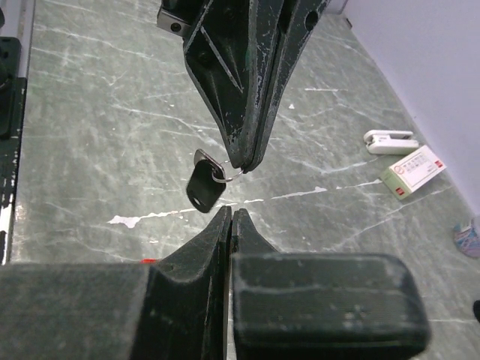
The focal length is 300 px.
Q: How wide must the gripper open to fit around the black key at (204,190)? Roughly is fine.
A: 21 millimetres.
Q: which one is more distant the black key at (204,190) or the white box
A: The white box.
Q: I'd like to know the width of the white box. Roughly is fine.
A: 55 millimetres.
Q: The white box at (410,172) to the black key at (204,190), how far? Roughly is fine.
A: 445 millimetres.
